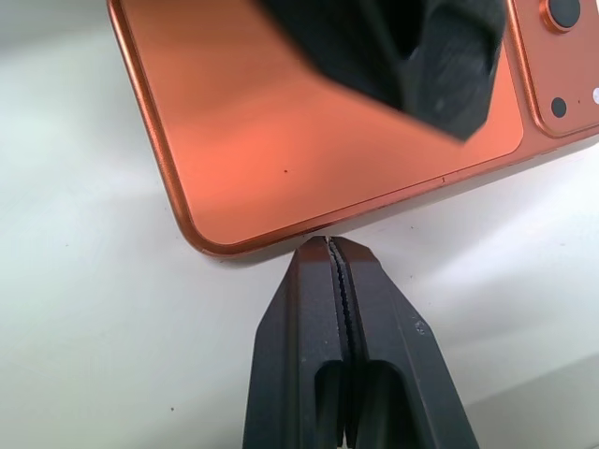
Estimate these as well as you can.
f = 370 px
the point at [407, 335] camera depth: 6.3 cm
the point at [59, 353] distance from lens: 9.1 cm
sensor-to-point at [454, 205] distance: 11.8 cm
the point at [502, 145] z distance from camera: 11.2 cm
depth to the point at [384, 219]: 11.1 cm
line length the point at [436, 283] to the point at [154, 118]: 9.0 cm
